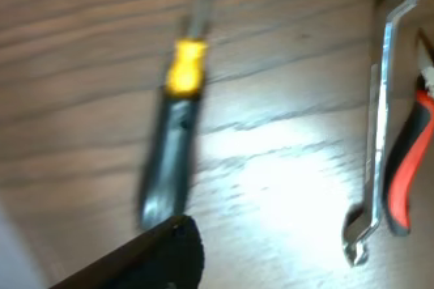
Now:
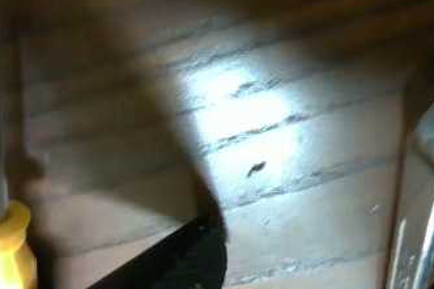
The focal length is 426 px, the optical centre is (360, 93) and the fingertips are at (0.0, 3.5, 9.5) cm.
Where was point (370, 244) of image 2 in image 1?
[359, 98]
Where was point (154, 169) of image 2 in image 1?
[257, 32]
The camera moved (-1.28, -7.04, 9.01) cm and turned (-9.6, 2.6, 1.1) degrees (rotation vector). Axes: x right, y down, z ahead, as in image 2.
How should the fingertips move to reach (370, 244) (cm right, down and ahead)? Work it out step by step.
Match in image 1: (359, 98)
Lens distortion: small
With the camera's turn undone = (359, 98) rotated by (9.6, -2.6, -1.1) degrees = (339, 26)
Disparity in y = 26 - 244 = -218 px
Pixels from centre = 26 - 93 = -67 px
Depth = (focal length · move down - pixels from centre · move ahead) / disparity = (426 · (-7.04) - (-67) · 9.01) / (-218) = (-2999.04 - (-603.67)) / (-218) = -2395.37 / (-218) = 11.0 cm
Right of the camera = (x - centre x) · depth / focal length = (370 - 360) · 11.0 / 426 = 0.3 cm
Down from the camera = (y - centre y) · depth / focal length = (244 - 93) · 11.0 / 426 = 3.9 cm
Offset = (right, down, depth) - fingertips = (0.3, 3.9, 11.0) - (0.0, 3.5, 9.5) = (0.3, 0.4, 1.5) cm
If I closed now, would that point be between the fingertips? maybe
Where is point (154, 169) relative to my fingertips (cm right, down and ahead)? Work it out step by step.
Match in image 1: (257, 32)
Lens distortion: small
With the camera's turn undone = (257, 32) rotated by (9.6, -2.6, -1.1) degrees = (230, -42)
Disparity in y = -42 - 169 = -211 px
Pixels from centre = -42 - 93 = -135 px
Depth = (focal length · move down - pixels from centre · move ahead) / disparity = (426 · (-7.04) - (-135) · 9.01) / (-211) = (-2999.04 - (-1216.35)) / (-211) = -1782.69 / (-211) = 8.4 cm
Right of the camera = (x - centre x) · depth / focal length = (154 - 360) · 8.4 / 426 = -4.1 cm
Down from the camera = (y - centre y) · depth / focal length = (169 - 93) · 8.4 / 426 = 1.5 cm
Offset = (right, down, depth) - fingertips = (-4.1, 1.5, 8.4) - (0.0, 3.5, 9.5) = (-4.1, -2.0, -1.1) cm
If I closed now, would that point be between the fingertips? no
